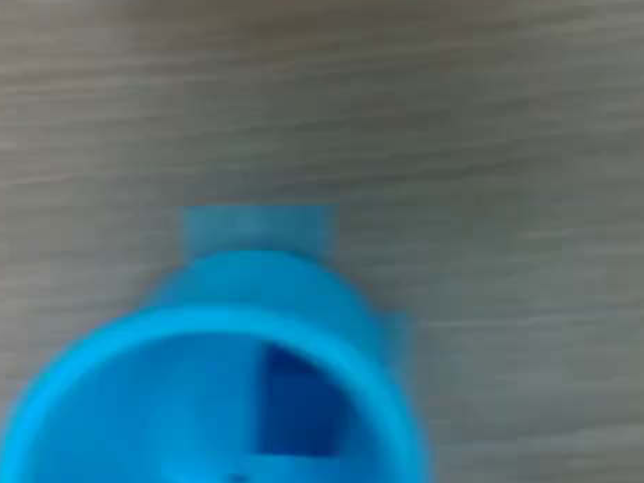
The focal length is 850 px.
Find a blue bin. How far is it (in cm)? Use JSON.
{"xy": [242, 396], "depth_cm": 26.9}
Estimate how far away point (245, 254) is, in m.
0.25
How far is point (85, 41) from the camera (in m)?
0.24
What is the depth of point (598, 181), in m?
0.25
